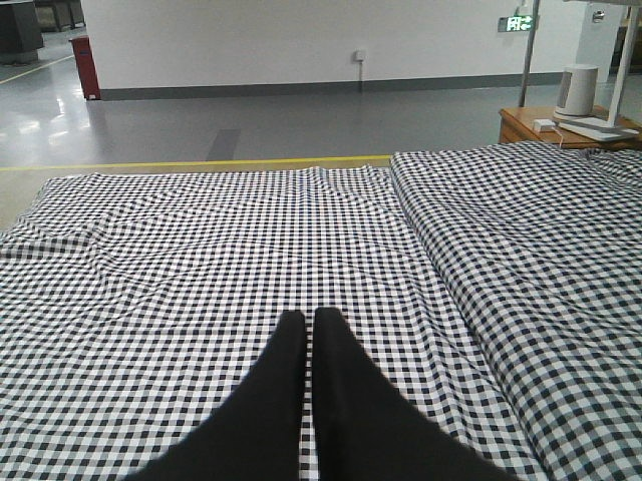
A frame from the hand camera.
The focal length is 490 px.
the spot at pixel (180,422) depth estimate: 26.1 inches
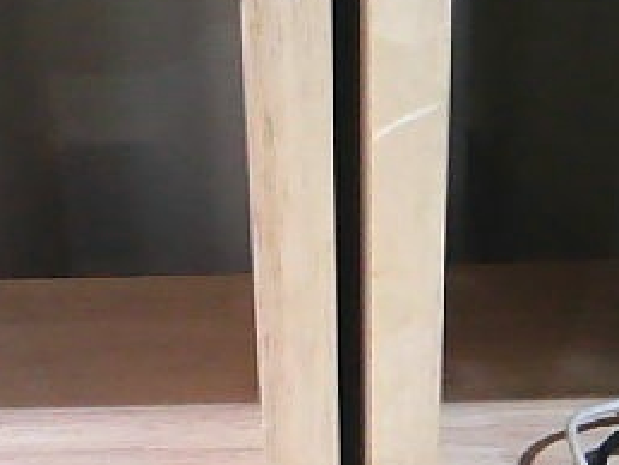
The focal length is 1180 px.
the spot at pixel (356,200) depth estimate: 10.3 inches
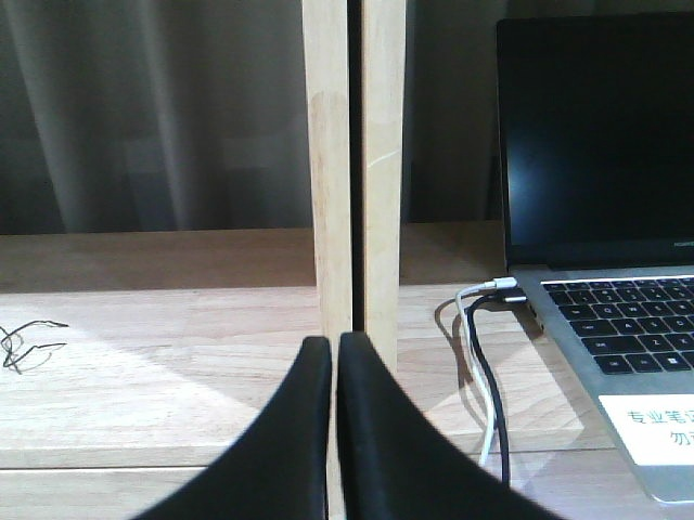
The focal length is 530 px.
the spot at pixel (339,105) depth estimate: 9.0 inches
